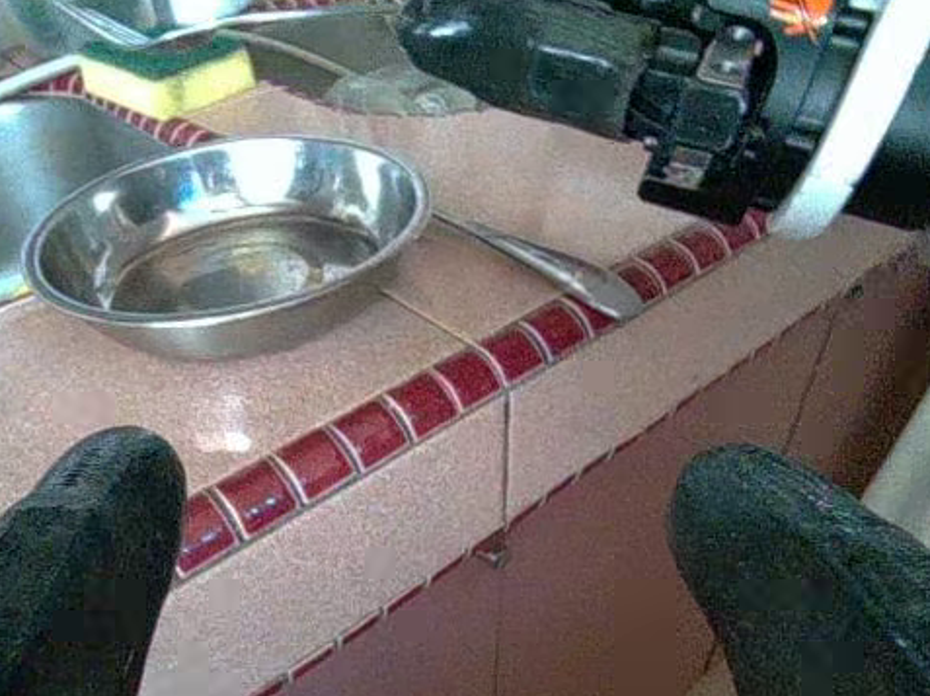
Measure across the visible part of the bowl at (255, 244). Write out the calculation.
True size ~ 13.7 cm
Edges: (33, 287), (430, 211)
Size in pixels = sqrt((430 - 33)**2 + (287 - 211)**2) = 404 px
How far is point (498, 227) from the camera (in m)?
0.318
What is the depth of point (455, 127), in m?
0.400
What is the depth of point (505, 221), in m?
0.320
